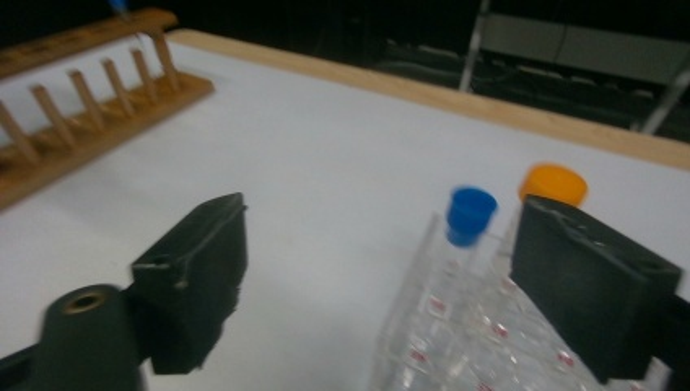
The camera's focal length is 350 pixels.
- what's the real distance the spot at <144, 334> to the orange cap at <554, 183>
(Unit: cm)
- 13.2cm
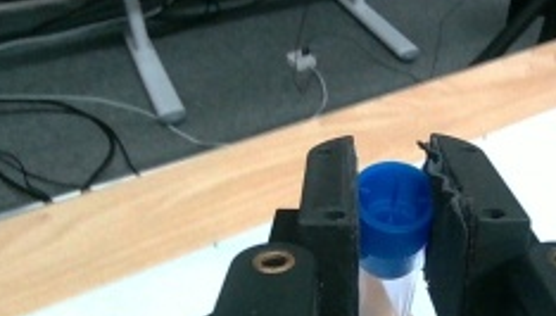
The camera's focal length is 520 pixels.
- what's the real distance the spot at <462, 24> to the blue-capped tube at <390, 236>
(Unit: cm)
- 181.3cm
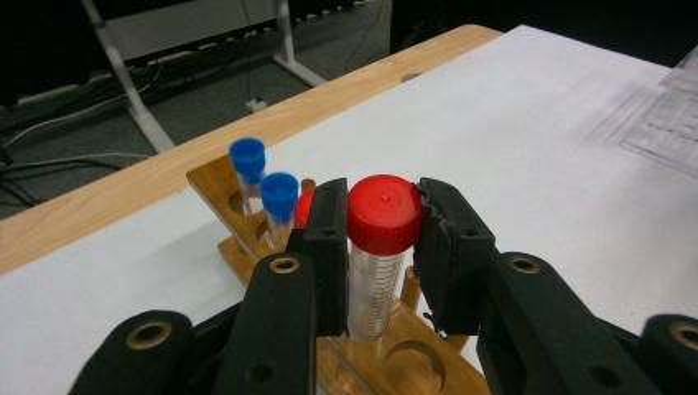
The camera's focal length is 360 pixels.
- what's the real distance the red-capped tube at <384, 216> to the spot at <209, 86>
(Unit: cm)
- 181.5cm
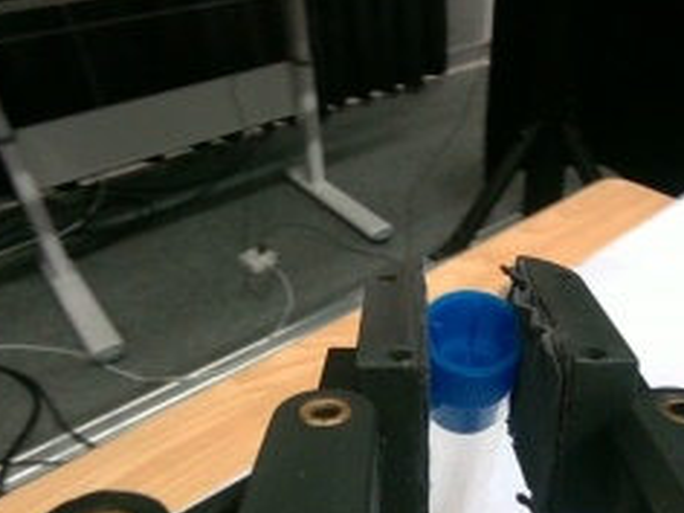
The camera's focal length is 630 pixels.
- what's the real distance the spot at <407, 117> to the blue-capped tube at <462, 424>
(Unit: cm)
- 236.5cm
